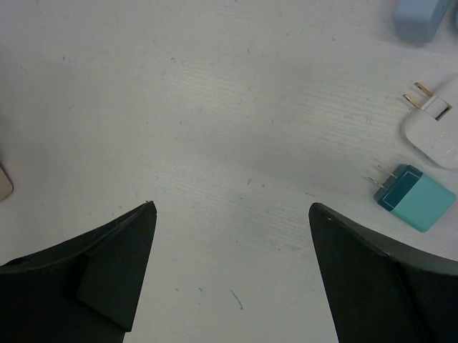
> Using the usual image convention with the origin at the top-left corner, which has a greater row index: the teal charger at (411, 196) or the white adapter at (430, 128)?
the teal charger
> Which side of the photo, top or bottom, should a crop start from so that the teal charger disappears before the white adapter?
bottom
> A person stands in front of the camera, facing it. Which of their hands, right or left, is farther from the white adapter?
right
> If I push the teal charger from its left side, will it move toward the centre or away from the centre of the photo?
away from the centre
